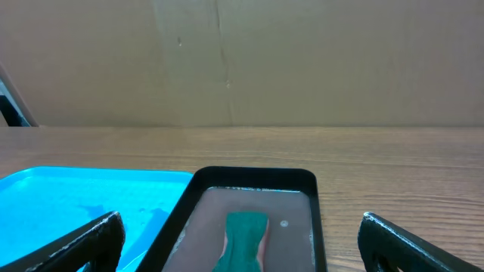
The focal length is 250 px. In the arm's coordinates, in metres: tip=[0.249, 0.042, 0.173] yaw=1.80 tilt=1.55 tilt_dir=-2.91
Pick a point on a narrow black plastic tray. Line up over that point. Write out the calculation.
Narrow black plastic tray: at (273, 178)
Spot straight below the gripper: below the picture
Offset right in the picture ≈ 0.037 m
Offset up in the picture ≈ 0.248 m
Picture right, in the arm's axes = (cos(yaw), sin(yaw)) = (cos(1.80), sin(1.80)) = (-0.227, 0.974)
Picture up, in the arm's axes = (-sin(yaw), cos(yaw)) = (-0.974, -0.227)
Move = offset right × picture right + offset up × picture up = 0.037 × (-0.227, 0.974) + 0.248 × (-0.974, -0.227) = (-0.250, -0.020) m
Goal = tip + move = (0.249, 0.042) + (-0.250, -0.020) = (-0.001, 0.022) m
Distance to move = √((-0.250)² + (-0.020)²) = 0.251 m
Lined up before the move (within 0.02 m)? 0.251 ≥ 0.02, so no
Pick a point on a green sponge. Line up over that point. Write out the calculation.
Green sponge: at (246, 226)
Spot straight below the gripper: below the picture
Offset right in the picture ≈ -0.008 m
Offset up in the picture ≈ 0.160 m
Picture right, in the arm's axes = (cos(yaw), sin(yaw)) = (cos(1.80), sin(1.80)) = (-0.227, 0.974)
Picture up, in the arm's axes = (-sin(yaw), cos(yaw)) = (-0.974, -0.227)
Move = offset right × picture right + offset up × picture up = -0.008 × (-0.227, 0.974) + 0.160 × (-0.974, -0.227) = (-0.154, -0.044) m
Goal = tip + move = (0.249, 0.042) + (-0.154, -0.044) = (0.095, -0.002) m
Distance to move = √((-0.154)² + (-0.044)²) = 0.160 m
Lined up before the move (within 0.02 m)? 0.160 ≥ 0.02, so no
